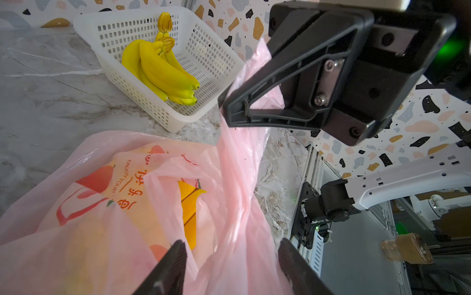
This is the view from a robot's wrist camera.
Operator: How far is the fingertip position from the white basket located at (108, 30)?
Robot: 447 mm
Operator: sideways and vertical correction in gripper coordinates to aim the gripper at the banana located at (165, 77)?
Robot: 140 mm to the left, 65 mm up
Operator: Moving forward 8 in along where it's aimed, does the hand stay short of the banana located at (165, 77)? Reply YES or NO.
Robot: YES
